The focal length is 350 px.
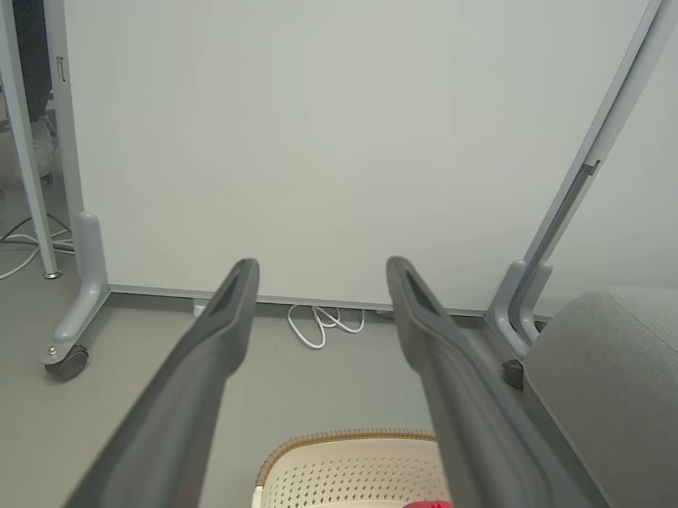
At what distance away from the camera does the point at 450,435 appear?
6.3 centimetres

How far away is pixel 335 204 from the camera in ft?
2.299

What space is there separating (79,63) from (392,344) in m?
0.827

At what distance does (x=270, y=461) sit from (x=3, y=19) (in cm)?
88.1

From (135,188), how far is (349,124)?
0.415 meters

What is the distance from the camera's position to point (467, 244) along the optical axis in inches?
31.45

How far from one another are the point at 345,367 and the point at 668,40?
2.986 feet

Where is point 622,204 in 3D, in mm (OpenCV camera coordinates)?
(666, -115, 797)

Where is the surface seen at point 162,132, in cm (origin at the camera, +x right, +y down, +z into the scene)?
(-30.9, -21.2, 58.7)

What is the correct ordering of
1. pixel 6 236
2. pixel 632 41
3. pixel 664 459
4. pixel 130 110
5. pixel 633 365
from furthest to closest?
pixel 6 236, pixel 632 41, pixel 130 110, pixel 633 365, pixel 664 459

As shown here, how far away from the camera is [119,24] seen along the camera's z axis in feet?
1.627

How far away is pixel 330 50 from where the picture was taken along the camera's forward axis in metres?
0.557

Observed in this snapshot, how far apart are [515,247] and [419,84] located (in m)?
0.455

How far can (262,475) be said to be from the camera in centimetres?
38.2

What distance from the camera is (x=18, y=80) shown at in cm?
62.5

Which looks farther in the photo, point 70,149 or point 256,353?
point 256,353

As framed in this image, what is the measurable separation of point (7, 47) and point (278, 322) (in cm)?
77.8

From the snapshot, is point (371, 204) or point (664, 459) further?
point (371, 204)

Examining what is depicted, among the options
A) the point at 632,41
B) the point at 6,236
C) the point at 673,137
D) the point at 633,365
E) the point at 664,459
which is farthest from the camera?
the point at 6,236

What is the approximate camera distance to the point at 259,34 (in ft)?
1.744

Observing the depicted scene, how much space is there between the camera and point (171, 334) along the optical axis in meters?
0.745

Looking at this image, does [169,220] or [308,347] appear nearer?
[169,220]

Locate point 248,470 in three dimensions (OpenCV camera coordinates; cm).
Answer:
(-14.2, 34.0, 54.1)
